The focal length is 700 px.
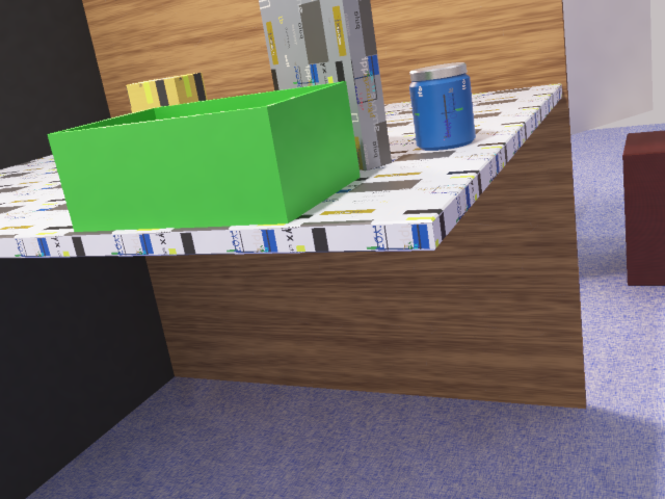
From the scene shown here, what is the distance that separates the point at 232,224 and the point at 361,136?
248 mm

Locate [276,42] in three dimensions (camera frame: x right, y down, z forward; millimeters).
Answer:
(-80, -297, 1000)

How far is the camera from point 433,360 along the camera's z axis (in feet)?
6.055

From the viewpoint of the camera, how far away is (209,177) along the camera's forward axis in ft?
2.419

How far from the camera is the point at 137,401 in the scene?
2090 mm

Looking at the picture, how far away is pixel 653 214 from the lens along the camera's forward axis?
227.5 cm

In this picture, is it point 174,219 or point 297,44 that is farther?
point 297,44

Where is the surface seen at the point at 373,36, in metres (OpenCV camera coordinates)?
(0.052, -0.271, 0.894)

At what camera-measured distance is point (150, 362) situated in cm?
214.4

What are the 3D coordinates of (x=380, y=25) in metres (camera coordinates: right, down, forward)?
(0.111, -0.515, 1.610)

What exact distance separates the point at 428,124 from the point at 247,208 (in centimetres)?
34.8

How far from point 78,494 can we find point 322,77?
128.0 cm

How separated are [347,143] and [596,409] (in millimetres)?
1180

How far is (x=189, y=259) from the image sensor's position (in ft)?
6.777

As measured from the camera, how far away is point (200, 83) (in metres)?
1.052

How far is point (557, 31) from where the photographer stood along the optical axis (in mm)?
1468

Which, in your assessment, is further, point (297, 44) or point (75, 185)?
point (297, 44)

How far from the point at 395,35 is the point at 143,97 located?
2.467 ft

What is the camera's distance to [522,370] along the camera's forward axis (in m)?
1.754

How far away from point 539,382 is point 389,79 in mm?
827
